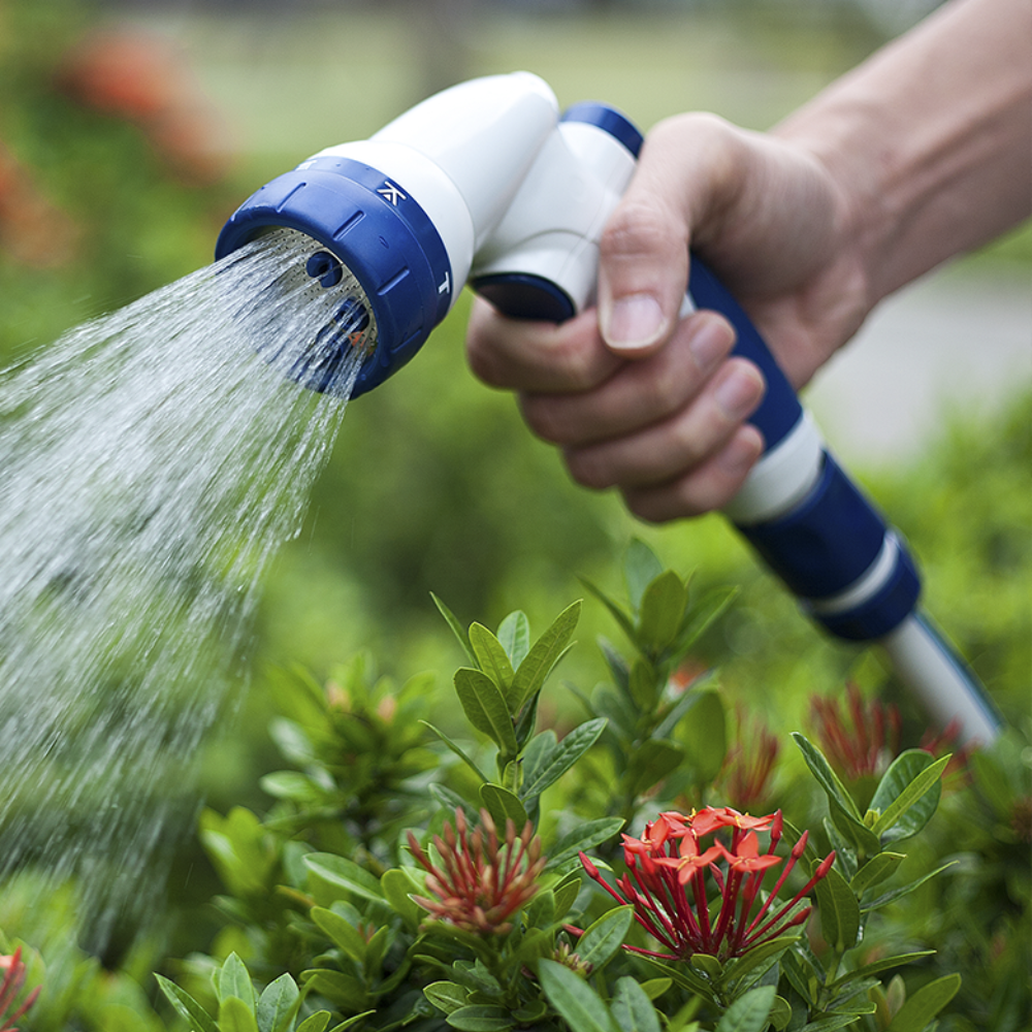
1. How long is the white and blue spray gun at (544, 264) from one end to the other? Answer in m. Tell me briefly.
Estimated 0.252m.
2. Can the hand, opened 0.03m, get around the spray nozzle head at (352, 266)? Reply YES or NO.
NO
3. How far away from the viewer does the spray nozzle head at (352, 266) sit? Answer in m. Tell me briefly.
The depth is 0.357m.
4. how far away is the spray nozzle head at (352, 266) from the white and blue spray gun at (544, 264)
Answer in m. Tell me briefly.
Estimated: 0.099m.
